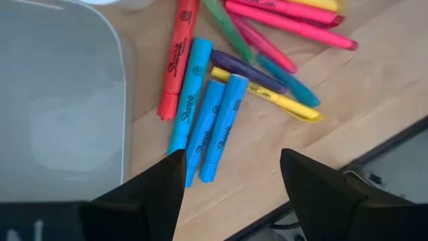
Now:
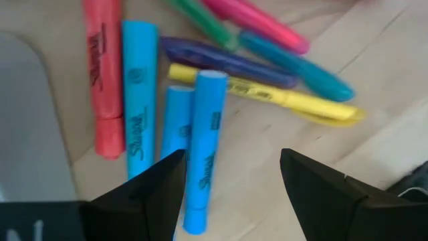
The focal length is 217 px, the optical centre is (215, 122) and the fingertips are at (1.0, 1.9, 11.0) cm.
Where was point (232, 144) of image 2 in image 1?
[239, 124]
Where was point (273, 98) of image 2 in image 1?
[271, 97]
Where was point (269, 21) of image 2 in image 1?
[276, 50]
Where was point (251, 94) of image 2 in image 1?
[258, 93]
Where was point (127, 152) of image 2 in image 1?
[177, 118]
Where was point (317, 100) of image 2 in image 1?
[297, 103]
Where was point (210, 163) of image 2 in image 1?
[227, 132]
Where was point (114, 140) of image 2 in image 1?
[171, 108]
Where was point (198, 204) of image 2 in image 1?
[213, 159]
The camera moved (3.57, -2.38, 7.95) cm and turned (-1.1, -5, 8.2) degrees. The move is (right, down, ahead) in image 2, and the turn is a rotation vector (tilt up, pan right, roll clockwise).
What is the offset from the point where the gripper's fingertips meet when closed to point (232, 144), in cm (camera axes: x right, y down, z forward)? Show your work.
Match in image 1: (239, 124)
Lens distortion: small
Without the rotation = (239, 124) rotated by (1.1, 5, -8.2) degrees = (258, 115)
Disparity in y = 115 - 144 = -29 px
Pixels from centre = 115 - 122 = -7 px
Depth = (focal length * move down - pixels from centre * move ahead) / disparity = (217 * (-2.38) - (-7) * 7.95) / (-29) = (-516.46 - (-55.65)) / (-29) = -460.81 / (-29) = 15.9 cm
Right of the camera = (x - centre x) * depth / focal length = (232 - 215) * 15.9 / 217 = 1.2 cm
Down from the camera = (y - centre y) * depth / focal length = (144 - 122) * 15.9 / 217 = 1.6 cm
Offset = (right, down, depth) - fingertips = (1.2, 1.6, 15.9) - (1.0, 1.9, 11.0) = (0.2, -0.3, 4.9) cm
Between the fingers? no
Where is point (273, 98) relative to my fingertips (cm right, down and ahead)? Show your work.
Match in image 1: (271, 97)
Lens distortion: small
Without the rotation = (271, 97) rotated by (1.1, 5, -8.2) degrees = (287, 83)
Disparity in y = 83 - 98 = -15 px
Pixels from centre = 83 - 122 = -39 px
Depth = (focal length * move down - pixels from centre * move ahead) / disparity = (217 * (-2.38) - (-39) * 7.95) / (-15) = (-516.46 - (-310.05)) / (-15) = -206.41 / (-15) = 13.8 cm
Right of the camera = (x - centre x) * depth / focal length = (273 - 215) * 13.8 / 217 = 3.7 cm
Down from the camera = (y - centre y) * depth / focal length = (98 - 122) * 13.8 / 217 = -1.5 cm
Offset = (right, down, depth) - fingertips = (3.7, -1.5, 13.8) - (1.0, 1.9, 11.0) = (2.7, -3.4, 2.8) cm
Between the fingers? no
